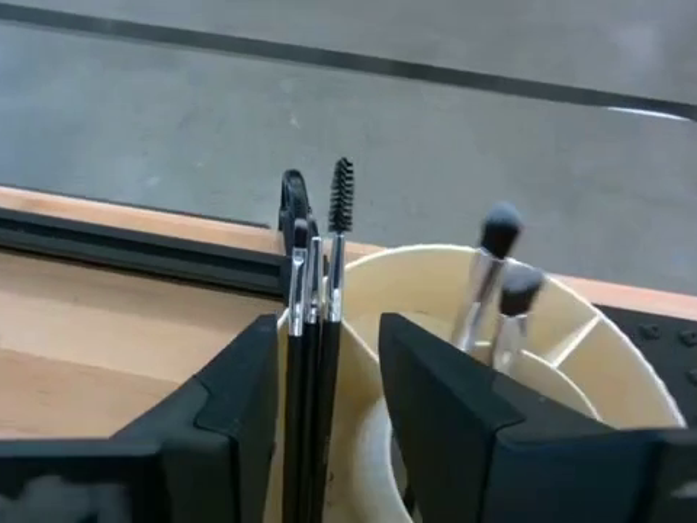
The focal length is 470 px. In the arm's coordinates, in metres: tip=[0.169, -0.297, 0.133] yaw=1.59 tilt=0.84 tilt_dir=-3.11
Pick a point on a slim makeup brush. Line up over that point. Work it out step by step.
Slim makeup brush: pixel (503, 225)
Going straight down, the gripper lands at: (331, 360)
Gap right in the picture: about 0.036 m
Gap up in the picture: about 0.021 m
Picture right, in the arm's axes = (cos(yaw), sin(yaw)) = (cos(1.59), sin(1.59)) = (-0.019, 1.000)
Picture up, in the arm's axes = (-sin(yaw), cos(yaw)) = (-1.000, -0.019)
Move = gap right * picture right + gap up * picture up = 0.036 * (-0.019, 1.000) + 0.021 * (-1.000, -0.019) = (-0.022, 0.036) m
Target = tip + move = (0.169, -0.297) + (-0.022, 0.036) = (0.147, -0.261) m
Distance to move = sqrt((-0.022)^2 + 0.036^2) = 0.042 m
Lined up before moving (within 0.02 m)? 0.042 >= 0.02, so no
